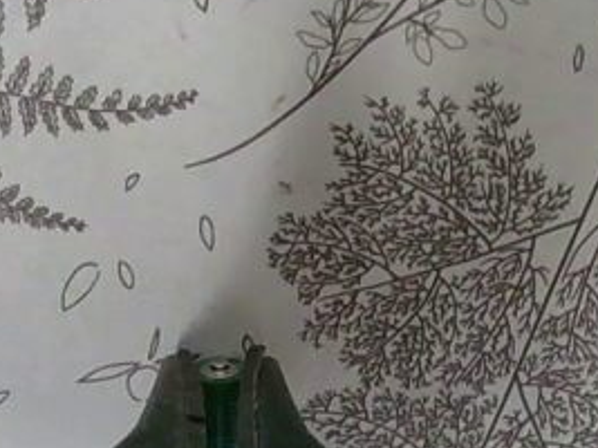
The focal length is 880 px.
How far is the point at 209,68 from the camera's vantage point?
13.8 centimetres

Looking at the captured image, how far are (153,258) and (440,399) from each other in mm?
56

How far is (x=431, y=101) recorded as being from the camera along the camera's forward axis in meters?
0.142

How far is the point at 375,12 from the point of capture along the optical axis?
0.137 m

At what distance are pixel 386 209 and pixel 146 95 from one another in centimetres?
4.3

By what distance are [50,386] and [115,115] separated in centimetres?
4.9

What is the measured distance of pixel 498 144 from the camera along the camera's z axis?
0.144 metres

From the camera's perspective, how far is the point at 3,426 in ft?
0.497

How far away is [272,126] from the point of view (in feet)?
0.462

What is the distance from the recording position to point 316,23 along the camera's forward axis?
13.7 centimetres

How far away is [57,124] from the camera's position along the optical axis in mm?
139

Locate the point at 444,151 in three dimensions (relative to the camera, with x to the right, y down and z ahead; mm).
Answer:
(23, -12, 144)

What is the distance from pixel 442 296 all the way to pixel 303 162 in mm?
33

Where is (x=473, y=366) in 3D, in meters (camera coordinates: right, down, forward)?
(0.030, 0.025, 0.154)

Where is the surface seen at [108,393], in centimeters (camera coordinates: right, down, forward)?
(-3.3, 3.0, 15.1)

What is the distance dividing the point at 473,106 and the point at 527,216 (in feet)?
0.068

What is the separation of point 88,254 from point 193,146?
2.5 centimetres

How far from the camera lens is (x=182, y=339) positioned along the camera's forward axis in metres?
0.149
